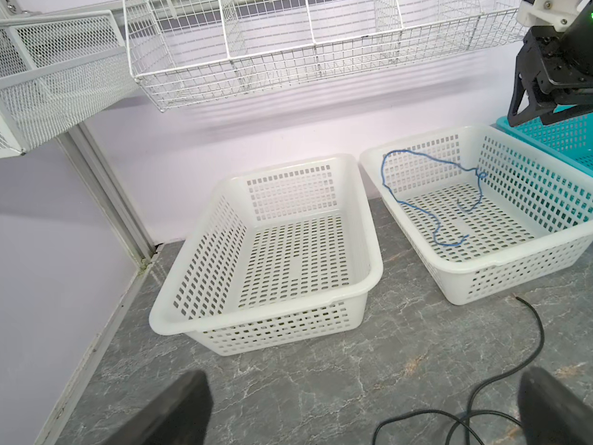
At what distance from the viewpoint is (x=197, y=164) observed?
0.669 metres

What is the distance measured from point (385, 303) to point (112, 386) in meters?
0.371

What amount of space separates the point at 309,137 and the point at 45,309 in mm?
477

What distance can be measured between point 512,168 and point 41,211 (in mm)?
749

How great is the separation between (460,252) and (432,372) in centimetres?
19.3

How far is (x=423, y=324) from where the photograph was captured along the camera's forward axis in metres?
0.395

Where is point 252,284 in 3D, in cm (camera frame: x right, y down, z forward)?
(-6.4, 9.1, 54.1)

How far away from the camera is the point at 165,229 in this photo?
744 mm

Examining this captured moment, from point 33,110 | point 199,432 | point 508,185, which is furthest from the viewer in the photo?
point 508,185

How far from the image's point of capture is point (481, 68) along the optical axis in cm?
55.7

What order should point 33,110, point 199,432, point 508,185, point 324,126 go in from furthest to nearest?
point 324,126 → point 508,185 → point 33,110 → point 199,432

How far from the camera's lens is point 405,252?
50.4 centimetres

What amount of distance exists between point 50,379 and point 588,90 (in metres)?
0.736

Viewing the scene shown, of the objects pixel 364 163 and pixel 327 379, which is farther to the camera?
pixel 364 163

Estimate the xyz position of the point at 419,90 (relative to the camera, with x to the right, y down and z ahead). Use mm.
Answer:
(243, -242, 582)

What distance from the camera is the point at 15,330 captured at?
495 mm

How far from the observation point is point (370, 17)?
20.19 inches

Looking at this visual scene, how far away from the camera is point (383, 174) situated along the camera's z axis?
1.970 ft

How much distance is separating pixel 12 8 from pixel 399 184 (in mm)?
651

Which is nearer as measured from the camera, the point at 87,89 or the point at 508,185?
the point at 87,89

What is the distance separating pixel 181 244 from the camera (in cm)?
71.1

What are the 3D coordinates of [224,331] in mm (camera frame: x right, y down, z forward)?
(-77, 115, 390)
